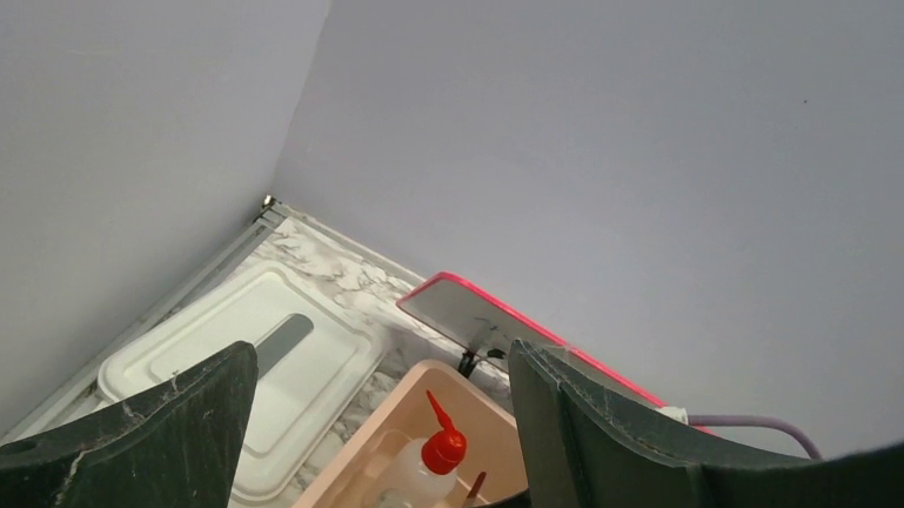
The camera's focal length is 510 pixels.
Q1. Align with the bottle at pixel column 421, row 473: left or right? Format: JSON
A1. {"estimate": "right"}

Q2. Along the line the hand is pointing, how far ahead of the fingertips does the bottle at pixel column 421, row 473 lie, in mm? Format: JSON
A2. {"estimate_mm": 83}

